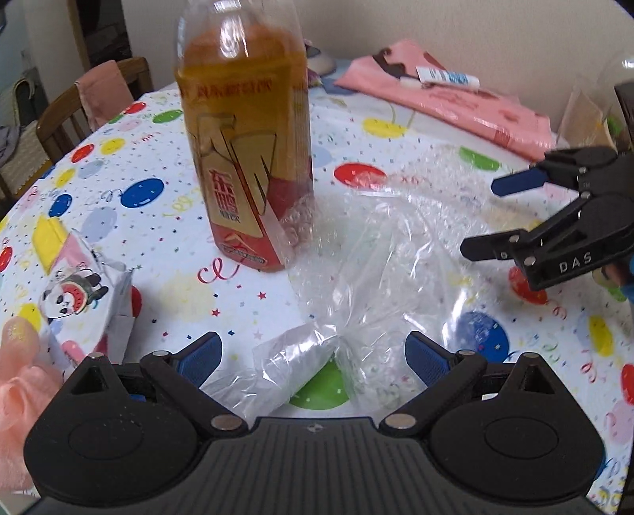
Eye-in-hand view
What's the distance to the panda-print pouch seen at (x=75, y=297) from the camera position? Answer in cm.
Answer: Approximately 14.9 cm.
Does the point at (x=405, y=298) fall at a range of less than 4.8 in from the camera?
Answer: No.
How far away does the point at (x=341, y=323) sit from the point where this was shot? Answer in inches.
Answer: Approximately 6.9 in.
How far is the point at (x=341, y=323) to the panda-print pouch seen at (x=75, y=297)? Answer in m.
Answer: Approximately 0.178 m.
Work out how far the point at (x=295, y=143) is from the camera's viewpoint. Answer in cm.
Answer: Approximately 13.5 cm.
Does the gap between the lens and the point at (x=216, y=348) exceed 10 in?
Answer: No.
